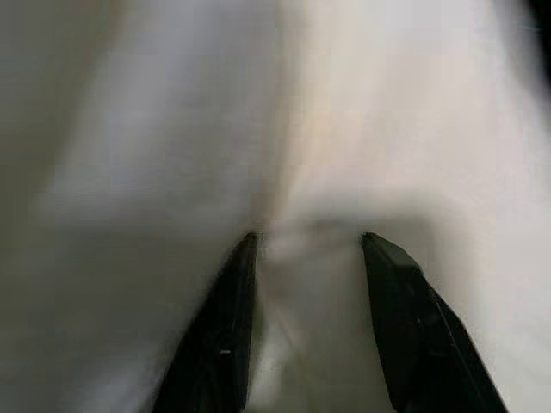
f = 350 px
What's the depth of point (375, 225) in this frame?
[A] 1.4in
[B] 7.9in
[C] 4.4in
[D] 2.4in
[C] 4.4in

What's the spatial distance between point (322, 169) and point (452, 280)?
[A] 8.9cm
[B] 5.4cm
[B] 5.4cm

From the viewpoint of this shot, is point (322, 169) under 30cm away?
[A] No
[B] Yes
[B] Yes

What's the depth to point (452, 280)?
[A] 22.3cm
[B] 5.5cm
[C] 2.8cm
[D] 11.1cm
[D] 11.1cm

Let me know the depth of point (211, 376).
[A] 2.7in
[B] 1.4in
[A] 2.7in

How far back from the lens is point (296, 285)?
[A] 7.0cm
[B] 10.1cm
[B] 10.1cm

